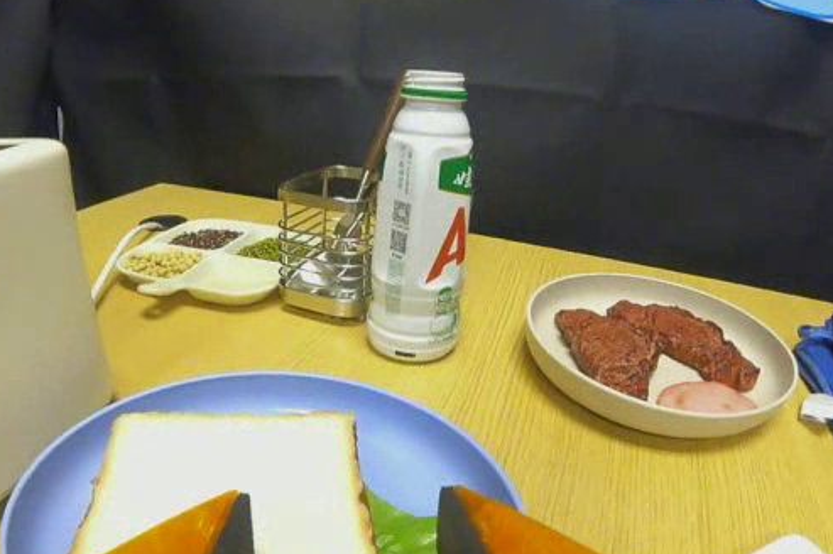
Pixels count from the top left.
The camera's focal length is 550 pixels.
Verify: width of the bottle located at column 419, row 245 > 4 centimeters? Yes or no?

yes

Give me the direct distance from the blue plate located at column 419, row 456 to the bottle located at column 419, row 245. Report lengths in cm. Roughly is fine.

That's roughly 14 centimeters.

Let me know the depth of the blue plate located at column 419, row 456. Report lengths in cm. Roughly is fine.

Depth: 24 centimeters.

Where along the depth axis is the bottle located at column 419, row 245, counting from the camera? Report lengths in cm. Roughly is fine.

The bottle located at column 419, row 245 sits about 32 centimeters away.

